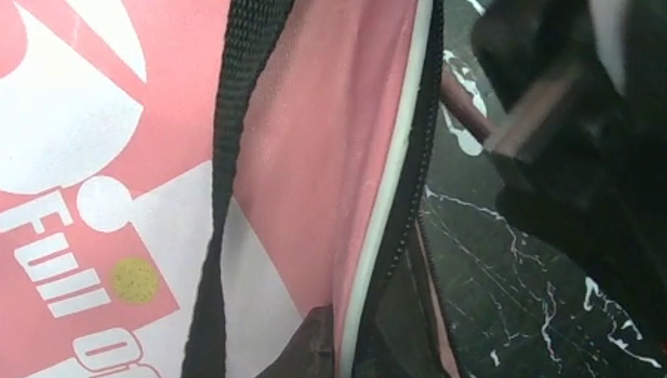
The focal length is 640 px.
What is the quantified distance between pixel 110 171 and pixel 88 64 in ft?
0.122

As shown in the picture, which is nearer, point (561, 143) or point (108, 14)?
point (561, 143)

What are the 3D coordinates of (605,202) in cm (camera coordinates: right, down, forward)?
(4.3, 0.2, 10.1)

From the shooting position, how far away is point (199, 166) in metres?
0.227

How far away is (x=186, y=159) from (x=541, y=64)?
0.148m

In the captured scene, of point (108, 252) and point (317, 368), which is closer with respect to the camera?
point (317, 368)

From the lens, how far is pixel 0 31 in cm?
22.3

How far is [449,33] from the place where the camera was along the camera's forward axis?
275 millimetres

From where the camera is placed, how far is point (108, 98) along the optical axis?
0.753 ft

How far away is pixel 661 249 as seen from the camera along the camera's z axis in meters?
0.104

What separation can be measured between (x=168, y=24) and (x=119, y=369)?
12.8 centimetres

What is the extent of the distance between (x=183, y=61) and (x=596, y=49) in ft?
0.520

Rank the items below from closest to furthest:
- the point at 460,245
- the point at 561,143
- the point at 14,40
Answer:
the point at 561,143
the point at 14,40
the point at 460,245

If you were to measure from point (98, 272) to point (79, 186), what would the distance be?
1.25 inches

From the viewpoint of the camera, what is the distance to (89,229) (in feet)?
0.766

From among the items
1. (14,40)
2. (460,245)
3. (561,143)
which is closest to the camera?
(561,143)

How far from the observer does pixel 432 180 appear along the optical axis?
0.282 metres

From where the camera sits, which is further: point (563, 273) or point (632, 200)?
point (563, 273)

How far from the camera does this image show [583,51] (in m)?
0.104

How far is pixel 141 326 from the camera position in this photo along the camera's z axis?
0.238m

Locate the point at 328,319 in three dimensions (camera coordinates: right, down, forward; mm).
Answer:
(-1, 27, 131)

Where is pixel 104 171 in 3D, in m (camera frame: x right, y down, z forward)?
(-0.081, -0.006, 0.231)

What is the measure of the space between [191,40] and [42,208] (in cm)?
8.0
